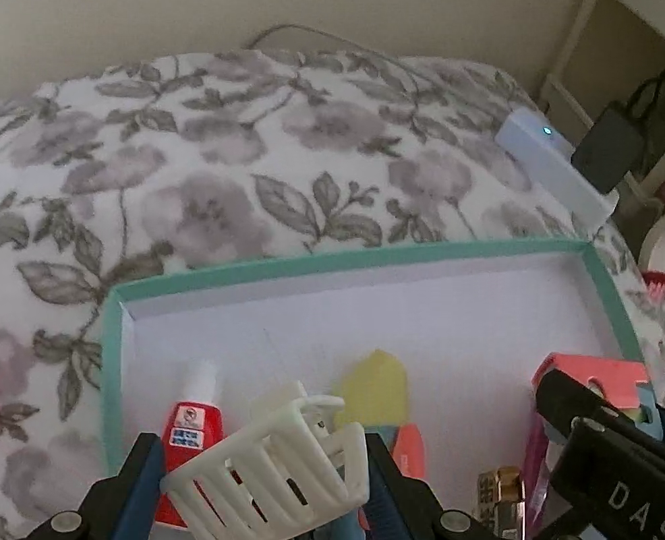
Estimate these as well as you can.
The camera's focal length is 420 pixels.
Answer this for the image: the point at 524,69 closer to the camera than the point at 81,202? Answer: no
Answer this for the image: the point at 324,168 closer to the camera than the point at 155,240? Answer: no
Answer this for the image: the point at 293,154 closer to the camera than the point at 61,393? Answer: no
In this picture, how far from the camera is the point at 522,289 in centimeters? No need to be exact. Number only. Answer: 24
